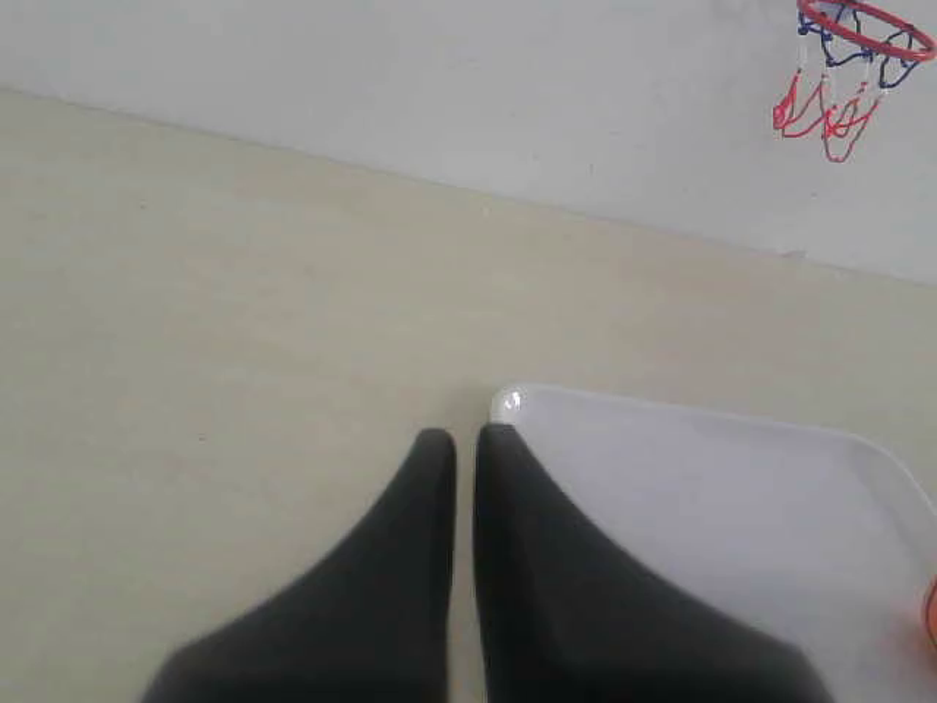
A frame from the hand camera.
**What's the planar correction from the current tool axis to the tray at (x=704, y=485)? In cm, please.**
13.3 cm to the right, 15.9 cm down

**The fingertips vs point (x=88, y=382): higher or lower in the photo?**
lower

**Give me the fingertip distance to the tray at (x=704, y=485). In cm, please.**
32.4 cm

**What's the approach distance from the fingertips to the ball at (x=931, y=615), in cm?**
17.6 cm

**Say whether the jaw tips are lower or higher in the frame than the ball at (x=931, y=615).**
higher

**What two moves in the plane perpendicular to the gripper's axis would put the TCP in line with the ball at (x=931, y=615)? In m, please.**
0.222 m to the right, 0.184 m down

